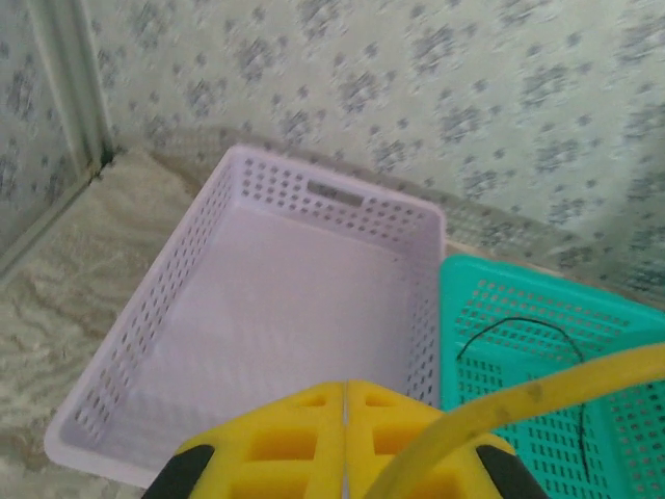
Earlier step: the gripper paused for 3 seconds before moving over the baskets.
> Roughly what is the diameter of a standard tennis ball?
A standard tennis ball is about 6.7 centimetres in diameter.
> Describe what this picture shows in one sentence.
A yellow gripper is held over an empty pale purple plastic basket beside a green one with a thin dark cord in it, against a flower-patterned wall.
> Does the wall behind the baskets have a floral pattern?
Yes, it does.
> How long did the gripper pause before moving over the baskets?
3 seconds
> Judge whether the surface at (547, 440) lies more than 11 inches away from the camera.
yes
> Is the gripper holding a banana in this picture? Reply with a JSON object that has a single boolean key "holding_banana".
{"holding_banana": false}
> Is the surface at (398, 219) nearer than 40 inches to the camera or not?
yes
